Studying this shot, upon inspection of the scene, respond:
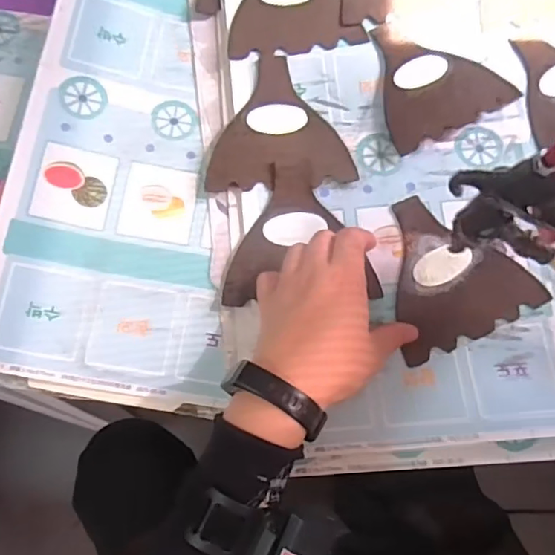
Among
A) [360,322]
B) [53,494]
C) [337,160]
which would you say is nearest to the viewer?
[360,322]

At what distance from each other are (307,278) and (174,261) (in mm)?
125

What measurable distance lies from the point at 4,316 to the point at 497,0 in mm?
498

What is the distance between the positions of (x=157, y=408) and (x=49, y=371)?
0.086 m

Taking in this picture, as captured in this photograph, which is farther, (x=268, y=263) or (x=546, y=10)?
(x=546, y=10)

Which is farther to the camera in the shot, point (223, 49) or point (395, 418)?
point (223, 49)

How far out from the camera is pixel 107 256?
17.25 inches

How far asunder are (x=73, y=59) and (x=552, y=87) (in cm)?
40.7

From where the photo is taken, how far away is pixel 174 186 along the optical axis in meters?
0.471

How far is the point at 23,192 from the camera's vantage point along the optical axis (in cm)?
44.3

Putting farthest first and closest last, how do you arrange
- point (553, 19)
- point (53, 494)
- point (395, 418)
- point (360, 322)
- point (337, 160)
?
point (53, 494), point (553, 19), point (337, 160), point (395, 418), point (360, 322)

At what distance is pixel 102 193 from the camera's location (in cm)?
46.0

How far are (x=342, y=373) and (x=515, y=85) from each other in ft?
1.040

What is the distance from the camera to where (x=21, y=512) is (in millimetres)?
1013

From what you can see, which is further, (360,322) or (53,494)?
(53,494)

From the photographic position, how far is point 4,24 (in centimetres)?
52.1

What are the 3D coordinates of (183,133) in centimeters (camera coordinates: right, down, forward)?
(-8.2, -12.0, 49.1)

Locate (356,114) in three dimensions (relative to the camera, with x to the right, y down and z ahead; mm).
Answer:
(64, -132, 490)

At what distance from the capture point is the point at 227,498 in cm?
30.4

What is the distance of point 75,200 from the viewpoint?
1.484 ft

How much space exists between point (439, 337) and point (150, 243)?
240 millimetres

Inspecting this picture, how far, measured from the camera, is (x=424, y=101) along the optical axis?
48.4 centimetres

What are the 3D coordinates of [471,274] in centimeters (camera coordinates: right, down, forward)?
(15.0, 0.1, 44.3)
